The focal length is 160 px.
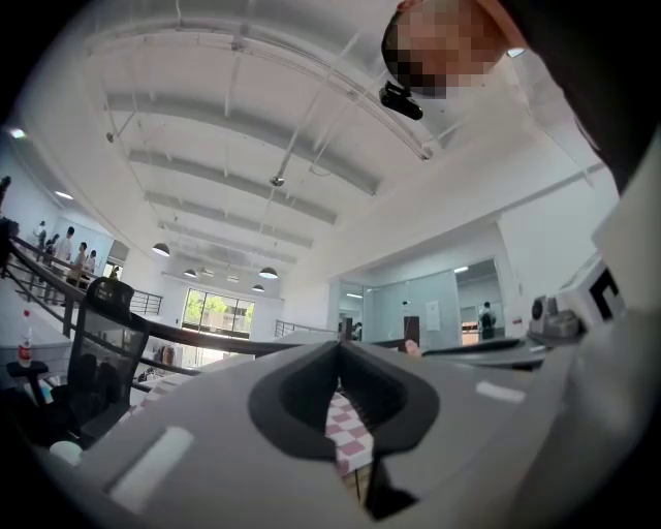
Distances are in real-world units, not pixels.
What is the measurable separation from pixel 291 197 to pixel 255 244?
7.884ft

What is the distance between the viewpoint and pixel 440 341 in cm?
277.9

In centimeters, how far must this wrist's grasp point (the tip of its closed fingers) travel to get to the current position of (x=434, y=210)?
224.1

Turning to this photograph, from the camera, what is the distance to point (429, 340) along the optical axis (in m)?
2.997

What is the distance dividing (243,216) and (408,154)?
161.23 inches

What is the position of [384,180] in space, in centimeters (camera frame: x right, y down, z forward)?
(93.6, -155.1, 261.6)

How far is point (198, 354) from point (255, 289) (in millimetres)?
2979

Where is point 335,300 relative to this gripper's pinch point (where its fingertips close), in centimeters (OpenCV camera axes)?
(1.9, 88.6, 386.0)

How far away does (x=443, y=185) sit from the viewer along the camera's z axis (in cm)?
167.6

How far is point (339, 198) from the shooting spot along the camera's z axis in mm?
3263

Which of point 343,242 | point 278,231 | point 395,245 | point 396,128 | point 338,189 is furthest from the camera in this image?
point 278,231

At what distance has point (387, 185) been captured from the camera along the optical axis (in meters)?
2.566

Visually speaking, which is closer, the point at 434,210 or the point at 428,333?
the point at 434,210

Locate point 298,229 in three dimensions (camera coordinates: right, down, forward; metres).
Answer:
(-1.012, -0.984, 4.382)

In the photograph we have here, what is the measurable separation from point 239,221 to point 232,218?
19.4 cm

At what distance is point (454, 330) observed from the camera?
260.5 centimetres

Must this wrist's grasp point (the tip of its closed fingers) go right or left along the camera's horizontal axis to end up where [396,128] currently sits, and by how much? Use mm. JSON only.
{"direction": "right", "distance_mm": 753}

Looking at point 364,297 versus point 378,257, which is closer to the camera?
point 378,257

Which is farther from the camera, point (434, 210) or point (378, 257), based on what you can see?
point (378, 257)

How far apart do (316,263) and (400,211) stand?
271.0cm

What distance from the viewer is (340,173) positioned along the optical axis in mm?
2421

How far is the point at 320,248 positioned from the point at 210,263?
4341 millimetres

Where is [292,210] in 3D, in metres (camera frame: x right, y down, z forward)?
(-0.988, -1.287, 3.558)

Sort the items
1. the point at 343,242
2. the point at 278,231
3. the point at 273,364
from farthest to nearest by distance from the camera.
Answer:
1. the point at 278,231
2. the point at 343,242
3. the point at 273,364

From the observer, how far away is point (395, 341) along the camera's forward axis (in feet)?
4.785

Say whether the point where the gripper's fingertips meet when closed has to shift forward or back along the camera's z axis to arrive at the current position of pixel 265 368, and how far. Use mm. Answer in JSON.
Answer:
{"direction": "back", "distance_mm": 46}

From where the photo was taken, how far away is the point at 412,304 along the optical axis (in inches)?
142.36
